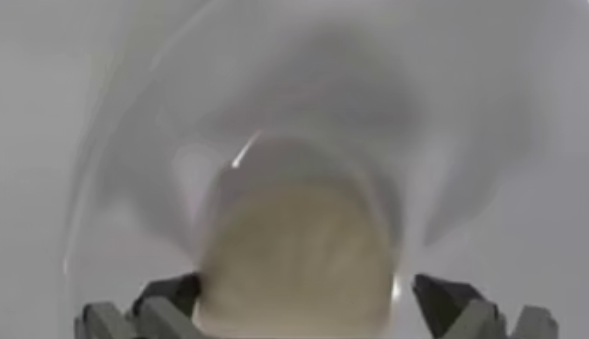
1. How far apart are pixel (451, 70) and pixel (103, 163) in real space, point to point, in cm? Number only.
14.8
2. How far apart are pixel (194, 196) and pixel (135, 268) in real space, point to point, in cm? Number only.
3.8
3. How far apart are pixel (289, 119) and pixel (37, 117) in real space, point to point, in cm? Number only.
10.8
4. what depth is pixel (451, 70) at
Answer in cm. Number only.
24.3
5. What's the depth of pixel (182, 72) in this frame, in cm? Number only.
22.4
